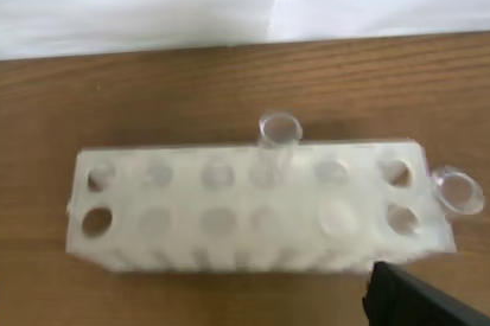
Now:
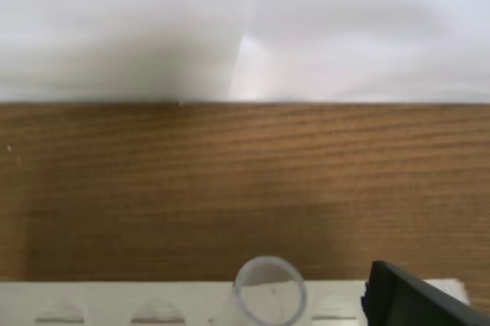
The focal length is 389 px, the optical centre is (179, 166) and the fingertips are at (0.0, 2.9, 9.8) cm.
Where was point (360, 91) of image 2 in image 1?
[381, 26]
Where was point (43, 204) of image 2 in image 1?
[127, 126]
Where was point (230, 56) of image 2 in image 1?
[267, 5]
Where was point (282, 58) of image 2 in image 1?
[312, 2]
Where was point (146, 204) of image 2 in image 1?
[206, 123]
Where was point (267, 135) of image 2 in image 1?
[301, 67]
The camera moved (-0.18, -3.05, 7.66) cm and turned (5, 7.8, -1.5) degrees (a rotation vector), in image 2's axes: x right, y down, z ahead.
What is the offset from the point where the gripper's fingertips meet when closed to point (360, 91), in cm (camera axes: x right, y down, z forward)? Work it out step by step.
In image 1: (381, 26)
Lens distortion: small
With the camera's turn undone = (381, 26) rotated by (-5, -7.8, 1.5) degrees = (317, 74)
Parallax in x = 317 - 360 = -43 px
Pixels from centre = 317 - 179 = 138 px
Depth = (focal length * move right - pixels from centre * move ahead) / parallax = (389 * (-0.18) - 138 * 7.66) / (-43) = (-70.02 - 1057.08) / (-43) = -1127.1 / (-43) = 26.2 cm
Right of the camera = (x - centre x) * depth / focal length = (360 - 179) * 26.2 / 389 = 12.2 cm
Down from the camera = (y - centre y) * depth / focal length = (91 - 166) * 26.2 / 389 = -5.1 cm
From the fingertips = (right, down, depth) - fingertips = (12.2, -5.1, 26.2) - (0.0, 2.9, 9.8) = (12.2, -8.0, 16.4) cm
Between the fingers? no
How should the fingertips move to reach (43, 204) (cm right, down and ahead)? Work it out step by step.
In image 1: (127, 126)
Lens distortion: small
With the camera's turn undone = (127, 126) rotated by (-5, -7.8, 1.5) degrees = (73, 157)
Parallax in y = 157 - 204 = -47 px
Pixels from centre = 157 - 166 = -9 px
Depth = (focal length * move down - pixels from centre * move ahead) / parallax = (389 * (-3.05) - (-9) * 7.66) / (-47) = (-1186.45 - (-68.94)) / (-47) = -1117.51 / (-47) = 23.8 cm
Right of the camera = (x - centre x) * depth / focal length = (43 - 179) * 23.8 / 389 = -8.3 cm
Down from the camera = (y - centre y) * depth / focal length = (204 - 166) * 23.8 / 389 = 2.3 cm
From the fingertips = (right, down, depth) - fingertips = (-8.3, 2.3, 23.8) - (0.0, 2.9, 9.8) = (-8.3, -0.6, 14.0) cm
Between the fingers? no
